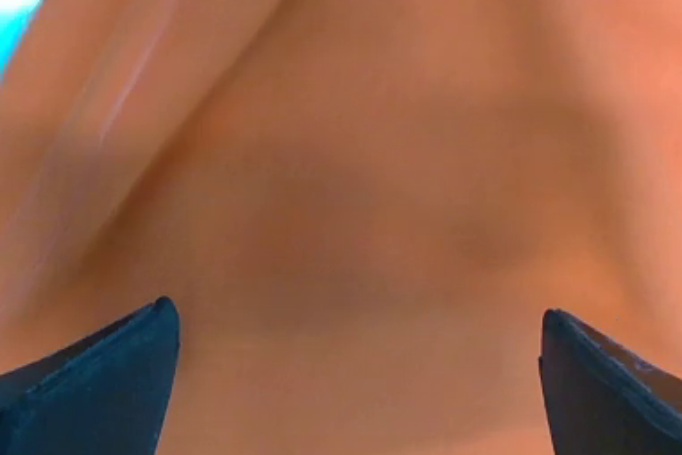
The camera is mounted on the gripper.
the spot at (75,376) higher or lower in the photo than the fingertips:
lower
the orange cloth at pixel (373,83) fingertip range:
55 mm
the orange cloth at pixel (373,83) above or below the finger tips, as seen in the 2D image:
above
